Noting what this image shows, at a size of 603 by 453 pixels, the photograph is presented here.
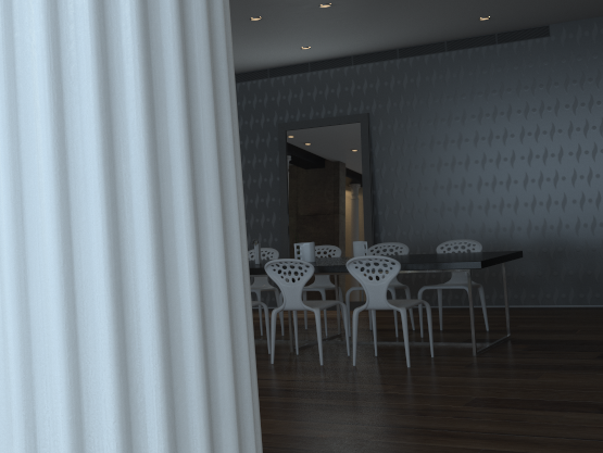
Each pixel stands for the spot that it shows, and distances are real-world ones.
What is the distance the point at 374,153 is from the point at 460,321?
2.51 metres

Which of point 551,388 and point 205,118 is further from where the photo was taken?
point 551,388

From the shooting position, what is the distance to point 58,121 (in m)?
0.43

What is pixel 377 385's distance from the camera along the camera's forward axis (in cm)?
656

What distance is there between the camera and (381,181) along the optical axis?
11364mm

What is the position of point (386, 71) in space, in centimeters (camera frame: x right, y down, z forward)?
(98, -181, 1127)

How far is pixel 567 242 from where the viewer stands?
34.3ft

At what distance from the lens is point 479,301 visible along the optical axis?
35.8 ft

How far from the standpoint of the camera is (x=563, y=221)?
10464 mm

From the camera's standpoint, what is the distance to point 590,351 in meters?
7.50

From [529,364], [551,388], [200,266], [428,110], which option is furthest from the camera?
[428,110]

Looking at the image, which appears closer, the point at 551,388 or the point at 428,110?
the point at 551,388

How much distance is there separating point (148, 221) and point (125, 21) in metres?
0.09

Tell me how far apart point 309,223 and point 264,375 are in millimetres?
4655

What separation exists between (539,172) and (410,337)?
111 inches

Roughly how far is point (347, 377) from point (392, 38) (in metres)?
4.80

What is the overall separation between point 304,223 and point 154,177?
11262mm

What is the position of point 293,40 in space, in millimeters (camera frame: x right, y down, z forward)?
(-81, -1966, 10155)

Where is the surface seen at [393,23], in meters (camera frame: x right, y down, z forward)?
(0.92, -2.02, 9.63)

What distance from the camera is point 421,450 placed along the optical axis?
4.79m

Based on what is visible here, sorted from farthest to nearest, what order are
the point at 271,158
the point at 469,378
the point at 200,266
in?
the point at 271,158, the point at 469,378, the point at 200,266

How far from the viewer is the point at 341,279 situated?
1146 centimetres

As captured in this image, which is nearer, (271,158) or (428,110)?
(428,110)
